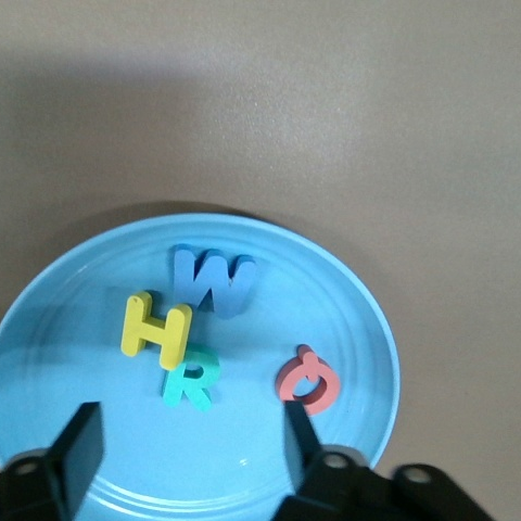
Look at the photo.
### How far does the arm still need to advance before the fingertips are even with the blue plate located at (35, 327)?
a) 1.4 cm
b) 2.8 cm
b) 2.8 cm

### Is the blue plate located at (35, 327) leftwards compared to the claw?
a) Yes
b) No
a) Yes

